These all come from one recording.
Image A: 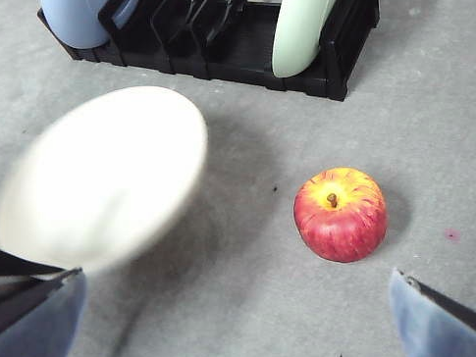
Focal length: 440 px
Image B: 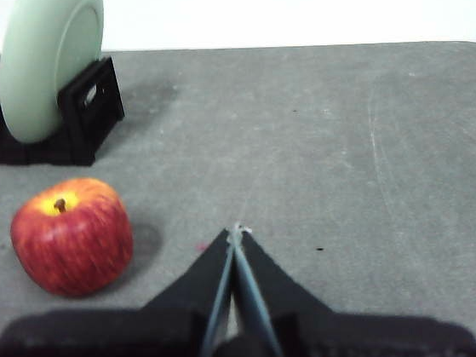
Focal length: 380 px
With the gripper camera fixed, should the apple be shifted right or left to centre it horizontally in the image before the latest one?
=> Left.
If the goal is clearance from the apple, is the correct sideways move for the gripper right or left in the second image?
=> Right.
